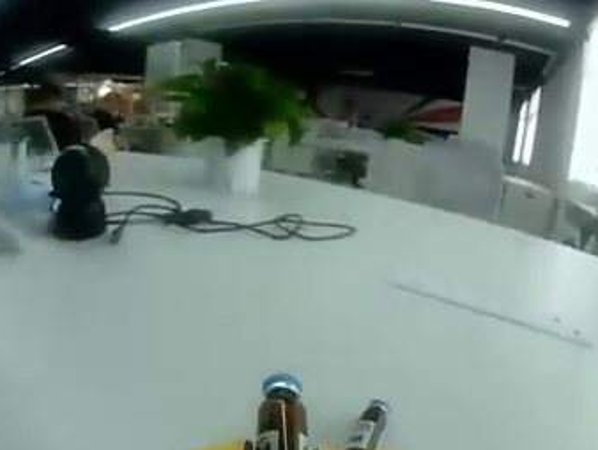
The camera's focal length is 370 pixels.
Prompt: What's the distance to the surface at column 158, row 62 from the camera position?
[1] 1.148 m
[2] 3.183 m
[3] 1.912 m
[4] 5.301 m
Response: [4]

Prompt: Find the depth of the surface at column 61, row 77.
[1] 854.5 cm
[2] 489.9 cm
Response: [2]

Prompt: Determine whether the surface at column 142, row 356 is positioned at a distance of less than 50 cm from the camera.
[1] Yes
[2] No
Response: [1]

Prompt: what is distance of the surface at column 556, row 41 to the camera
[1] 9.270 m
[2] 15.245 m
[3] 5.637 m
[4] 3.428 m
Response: [4]

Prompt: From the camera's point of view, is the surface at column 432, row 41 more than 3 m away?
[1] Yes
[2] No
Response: [1]

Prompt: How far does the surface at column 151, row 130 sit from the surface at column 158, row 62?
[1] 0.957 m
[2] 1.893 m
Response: [2]

